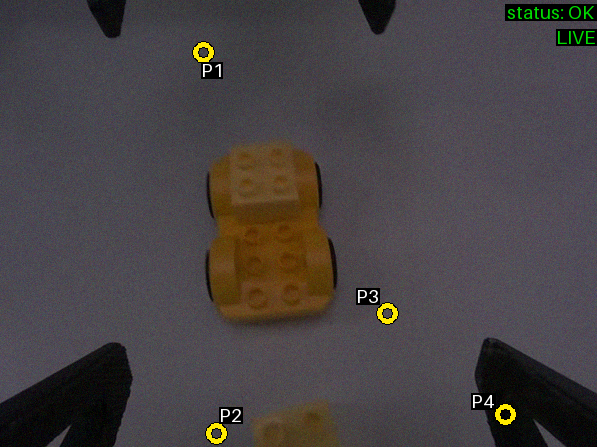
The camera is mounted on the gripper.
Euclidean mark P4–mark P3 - 10.4 centimetres.
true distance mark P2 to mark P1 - 26.3 centimetres.
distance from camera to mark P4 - 8.2 centimetres.
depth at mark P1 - 28.5 centimetres.
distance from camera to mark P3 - 18.6 centimetres.
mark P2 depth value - 16.0 centimetres.
